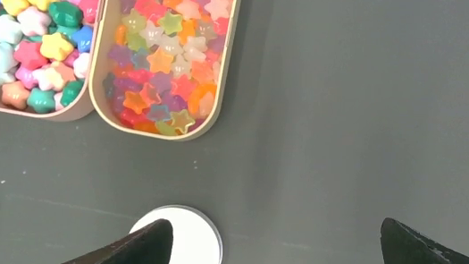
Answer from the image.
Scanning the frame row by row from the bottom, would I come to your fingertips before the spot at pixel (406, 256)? no
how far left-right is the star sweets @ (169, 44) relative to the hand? 95 mm left
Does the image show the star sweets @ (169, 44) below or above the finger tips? above
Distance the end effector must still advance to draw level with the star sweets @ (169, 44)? around 199 mm
